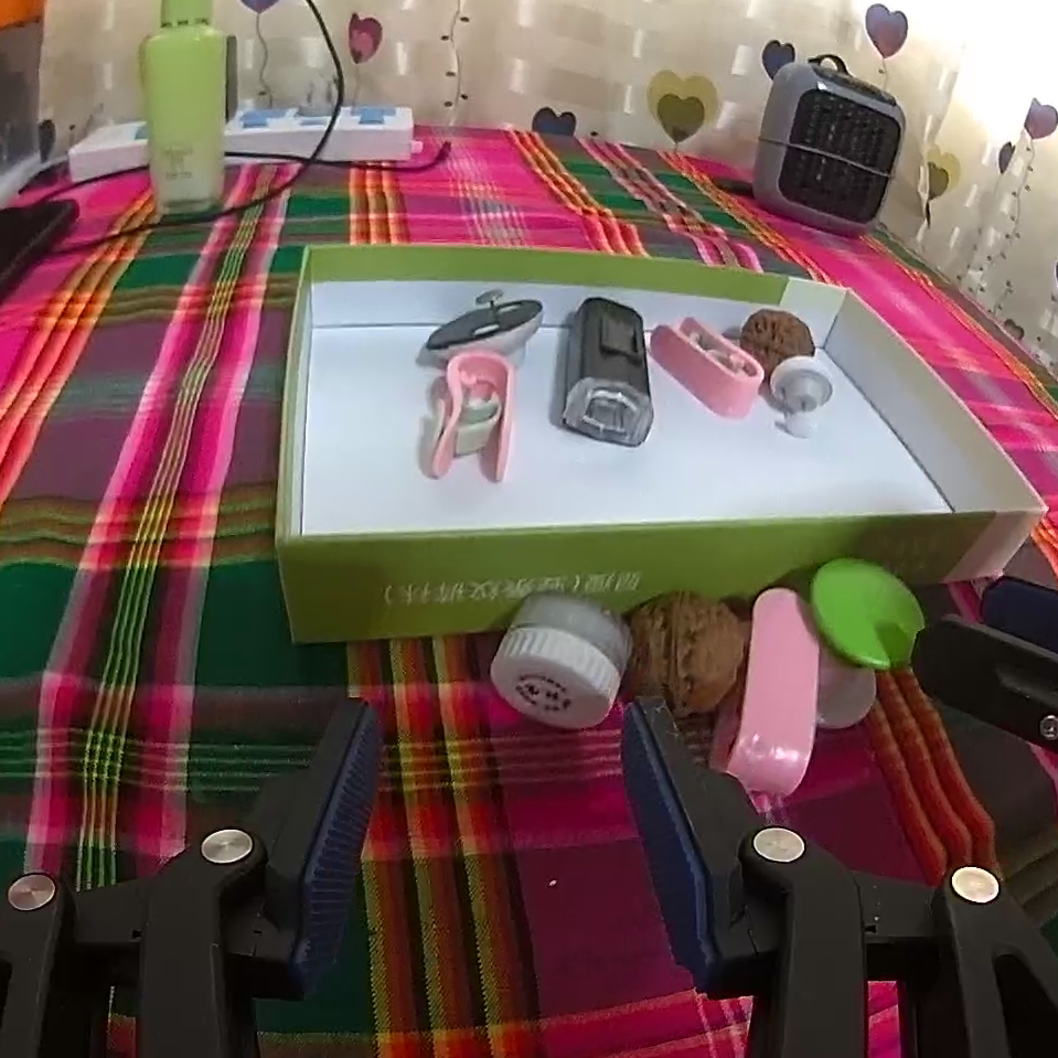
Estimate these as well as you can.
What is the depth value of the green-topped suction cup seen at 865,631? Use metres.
That's 0.141 metres.

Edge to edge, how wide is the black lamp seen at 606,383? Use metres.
About 0.029 metres across.

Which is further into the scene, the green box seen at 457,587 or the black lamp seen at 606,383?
That would be the black lamp.

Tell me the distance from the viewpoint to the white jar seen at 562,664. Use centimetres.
I'd say 13.2 centimetres.

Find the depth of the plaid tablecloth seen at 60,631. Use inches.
About 5.7 inches from the camera.

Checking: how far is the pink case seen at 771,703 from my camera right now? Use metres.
Looks like 0.134 metres.

